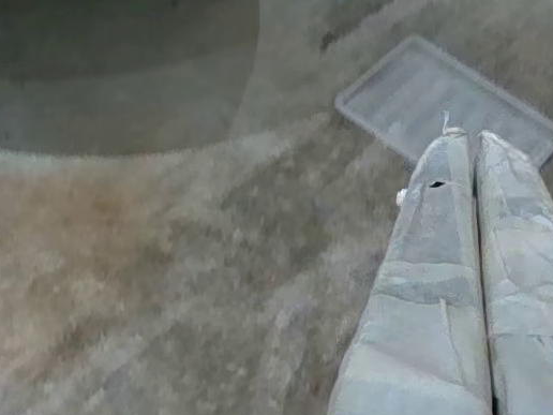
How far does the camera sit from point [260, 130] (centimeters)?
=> 92.7
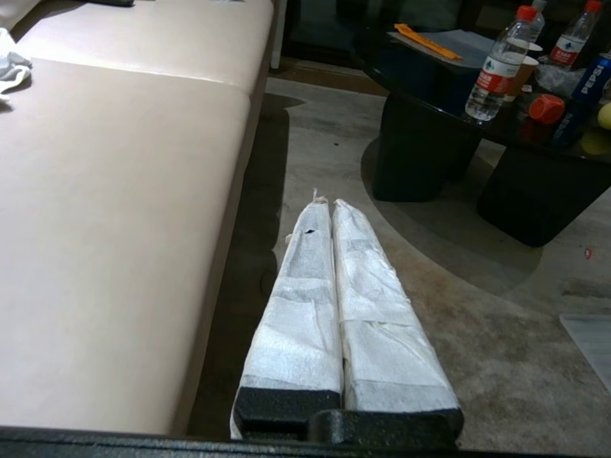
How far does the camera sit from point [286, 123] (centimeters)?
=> 169.8
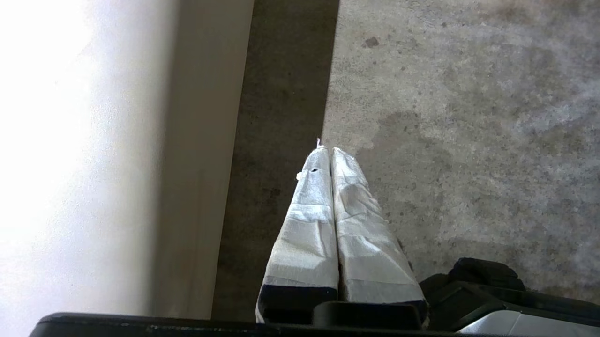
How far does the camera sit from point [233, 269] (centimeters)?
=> 57.1
